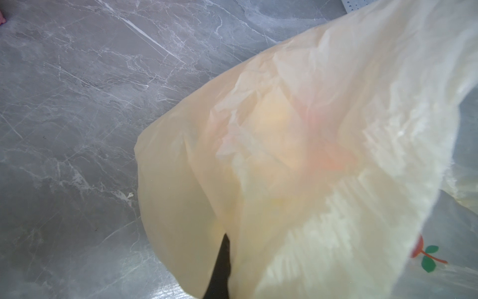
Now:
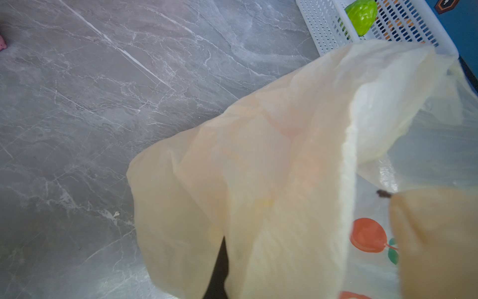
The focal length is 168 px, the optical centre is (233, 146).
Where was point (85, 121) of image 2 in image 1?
[92, 99]
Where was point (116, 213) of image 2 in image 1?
[130, 194]
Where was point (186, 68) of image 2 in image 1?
[196, 38]
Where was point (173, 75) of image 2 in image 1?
[182, 46]
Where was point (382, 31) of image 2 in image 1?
out of view
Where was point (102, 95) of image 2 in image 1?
[107, 70]
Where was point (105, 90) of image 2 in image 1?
[111, 65]
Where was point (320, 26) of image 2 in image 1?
out of view
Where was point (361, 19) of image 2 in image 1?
out of view
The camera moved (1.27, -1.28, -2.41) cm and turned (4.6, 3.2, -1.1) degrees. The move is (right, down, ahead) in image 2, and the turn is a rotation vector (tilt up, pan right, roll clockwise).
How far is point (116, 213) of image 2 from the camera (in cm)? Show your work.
Match in image 1: (130, 194)
Lens distortion: small
Without the rotation = (130, 194) rotated by (-4.6, -3.2, 1.1) degrees = (112, 209)
Disparity in x = 112 - 116 = -4 px, too small to triangulate
Depth by eye: about 23.6 cm
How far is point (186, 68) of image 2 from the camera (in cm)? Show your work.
Match in image 1: (196, 38)
Lens distortion: small, but non-square pixels can throw off triangulation
Depth by eye: about 32.9 cm
